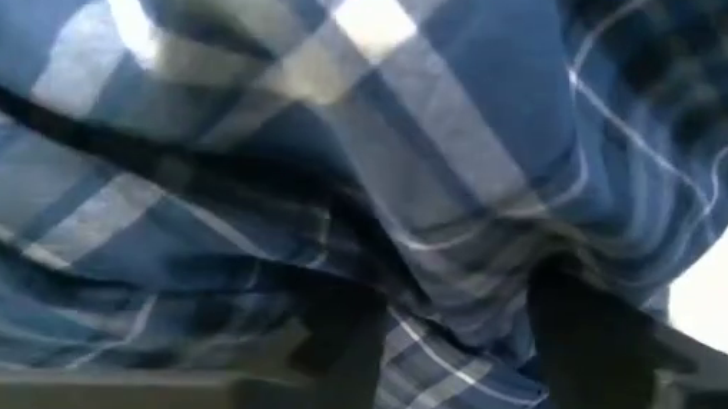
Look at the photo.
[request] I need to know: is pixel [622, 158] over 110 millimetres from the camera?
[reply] no
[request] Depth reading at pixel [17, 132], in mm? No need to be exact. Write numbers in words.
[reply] eighty millimetres
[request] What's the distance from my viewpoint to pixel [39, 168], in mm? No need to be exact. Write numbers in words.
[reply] eighty-one millimetres
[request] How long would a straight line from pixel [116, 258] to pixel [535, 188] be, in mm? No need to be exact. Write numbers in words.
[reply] seventy-four millimetres
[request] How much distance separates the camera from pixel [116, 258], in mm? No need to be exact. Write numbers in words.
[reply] eighty-seven millimetres
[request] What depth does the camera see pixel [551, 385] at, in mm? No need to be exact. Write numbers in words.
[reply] eighty-six millimetres
